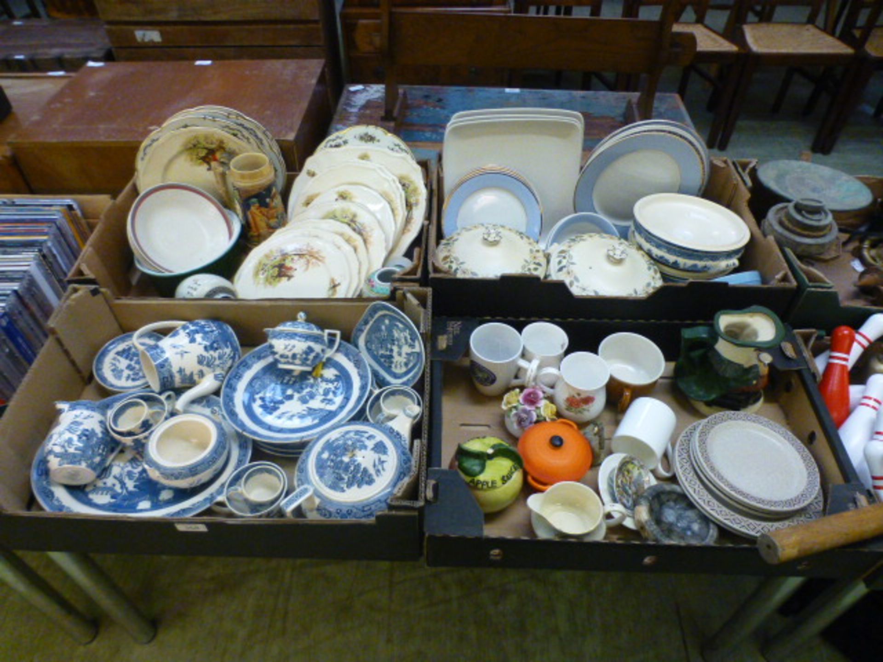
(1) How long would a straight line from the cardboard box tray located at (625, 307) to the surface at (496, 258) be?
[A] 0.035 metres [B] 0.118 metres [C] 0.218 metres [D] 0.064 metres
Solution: [C]
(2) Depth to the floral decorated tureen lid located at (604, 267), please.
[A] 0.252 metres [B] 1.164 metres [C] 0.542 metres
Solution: [B]
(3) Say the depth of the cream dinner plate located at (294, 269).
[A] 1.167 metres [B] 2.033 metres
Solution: [A]
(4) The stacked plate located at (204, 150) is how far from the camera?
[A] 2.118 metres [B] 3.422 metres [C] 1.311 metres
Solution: [C]
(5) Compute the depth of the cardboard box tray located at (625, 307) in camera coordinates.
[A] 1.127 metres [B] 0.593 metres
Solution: [A]
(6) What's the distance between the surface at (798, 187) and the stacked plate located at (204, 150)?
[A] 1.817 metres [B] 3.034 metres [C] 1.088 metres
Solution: [C]
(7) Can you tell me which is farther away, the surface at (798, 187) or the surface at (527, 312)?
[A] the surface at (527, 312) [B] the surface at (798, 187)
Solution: [B]
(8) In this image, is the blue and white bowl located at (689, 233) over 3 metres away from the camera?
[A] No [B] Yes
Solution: [A]
